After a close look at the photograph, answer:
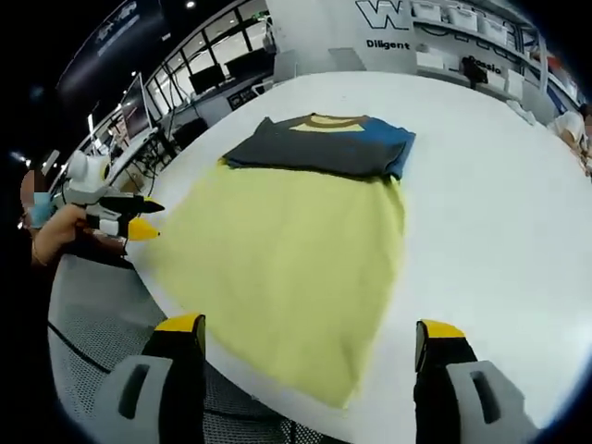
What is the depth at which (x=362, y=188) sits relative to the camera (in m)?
0.223

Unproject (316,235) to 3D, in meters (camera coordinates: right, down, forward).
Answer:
(0.010, 0.004, 0.199)

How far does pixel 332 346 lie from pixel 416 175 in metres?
0.223

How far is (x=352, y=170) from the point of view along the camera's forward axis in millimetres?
236

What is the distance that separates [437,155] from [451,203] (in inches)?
4.09

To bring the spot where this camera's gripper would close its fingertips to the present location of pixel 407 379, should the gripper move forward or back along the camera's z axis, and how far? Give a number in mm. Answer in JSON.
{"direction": "back", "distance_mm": 25}

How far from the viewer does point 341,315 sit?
0.147m

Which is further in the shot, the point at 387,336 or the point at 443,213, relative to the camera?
the point at 443,213

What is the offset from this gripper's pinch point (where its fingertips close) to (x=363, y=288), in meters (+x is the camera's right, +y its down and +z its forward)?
(0.036, -0.007, 0.029)

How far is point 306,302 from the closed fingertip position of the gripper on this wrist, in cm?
3.6

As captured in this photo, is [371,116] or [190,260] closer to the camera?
[190,260]

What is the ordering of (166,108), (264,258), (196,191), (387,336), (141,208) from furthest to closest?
(166,108), (196,191), (141,208), (264,258), (387,336)

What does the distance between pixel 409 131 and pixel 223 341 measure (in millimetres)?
402

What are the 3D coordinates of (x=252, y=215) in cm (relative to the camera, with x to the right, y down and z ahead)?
(-6.9, -2.0, 23.9)

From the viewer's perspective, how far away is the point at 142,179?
2747 millimetres

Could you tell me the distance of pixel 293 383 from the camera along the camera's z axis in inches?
4.76

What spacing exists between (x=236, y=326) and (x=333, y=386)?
10.2 centimetres

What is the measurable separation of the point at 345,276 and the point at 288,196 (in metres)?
0.128

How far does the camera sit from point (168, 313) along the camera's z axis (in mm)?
181

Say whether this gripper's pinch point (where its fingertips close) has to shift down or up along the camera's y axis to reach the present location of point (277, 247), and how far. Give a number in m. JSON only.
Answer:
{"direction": "up", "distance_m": 0.039}

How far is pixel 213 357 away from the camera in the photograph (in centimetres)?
14.4

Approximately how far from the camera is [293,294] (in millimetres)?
168

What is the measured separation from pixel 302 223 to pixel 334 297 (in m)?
0.090

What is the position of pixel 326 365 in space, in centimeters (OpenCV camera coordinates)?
(1.6, 10.4, 12.5)

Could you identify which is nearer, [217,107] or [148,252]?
[148,252]

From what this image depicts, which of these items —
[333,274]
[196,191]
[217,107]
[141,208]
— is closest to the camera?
[333,274]

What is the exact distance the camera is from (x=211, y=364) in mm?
139
